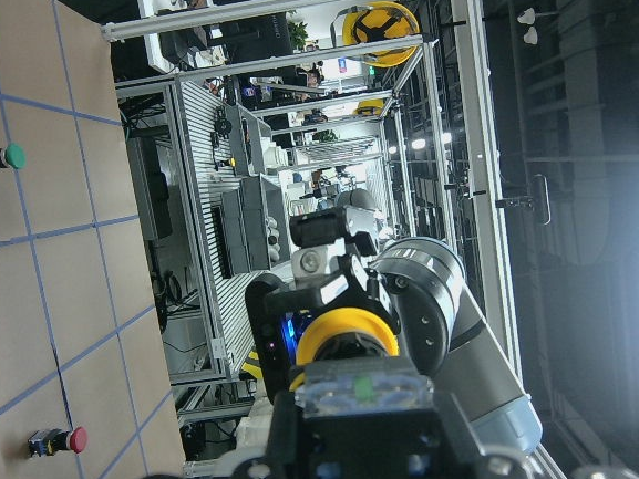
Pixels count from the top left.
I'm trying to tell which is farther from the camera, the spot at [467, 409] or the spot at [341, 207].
The spot at [467, 409]
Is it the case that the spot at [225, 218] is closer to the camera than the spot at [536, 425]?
Nope
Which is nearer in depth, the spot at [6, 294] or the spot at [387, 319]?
The spot at [387, 319]
